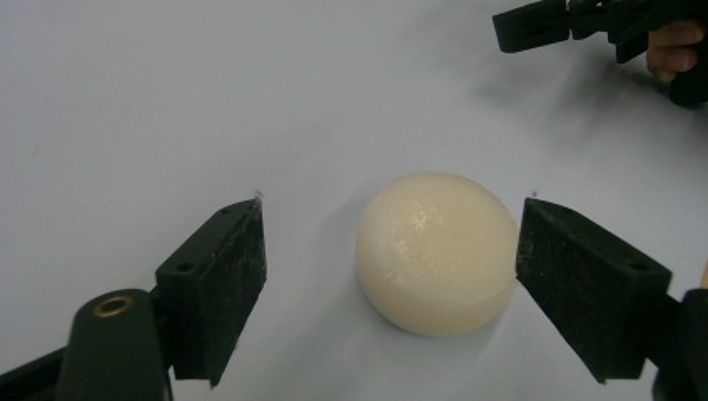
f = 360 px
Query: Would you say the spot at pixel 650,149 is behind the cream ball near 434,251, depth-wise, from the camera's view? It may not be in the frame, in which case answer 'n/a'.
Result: yes
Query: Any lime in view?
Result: no
